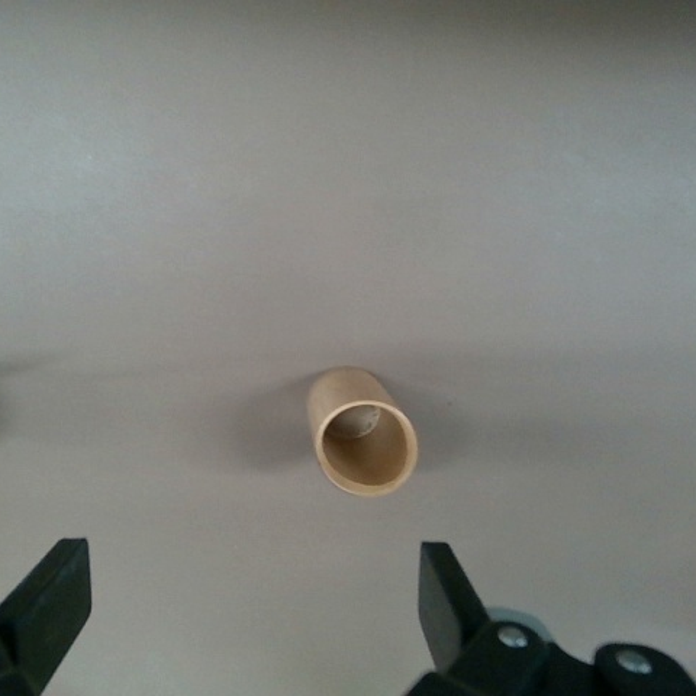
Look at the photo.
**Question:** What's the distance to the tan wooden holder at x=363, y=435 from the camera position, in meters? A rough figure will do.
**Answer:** 0.55 meters.

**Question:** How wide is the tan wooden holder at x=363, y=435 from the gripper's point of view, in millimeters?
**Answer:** 77 millimeters.

